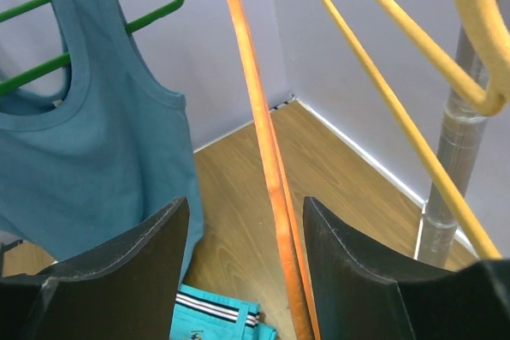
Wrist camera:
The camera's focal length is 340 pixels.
Which direction, right or left, would a robot push the blue cloth at pixel (220,327) to get it to the turquoise garment at pixel (78,170)? Answer in JSON.
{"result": "left"}
To get to the turquoise garment at pixel (78,170), does the blue cloth at pixel (220,327) need to travel up or down in the frame? Answer in JSON.
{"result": "up"}
Would a 4 inches advance of the gripper push its fingertips past the spot where they're even with the blue cloth at pixel (220,327)? Answer in JSON.
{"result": true}
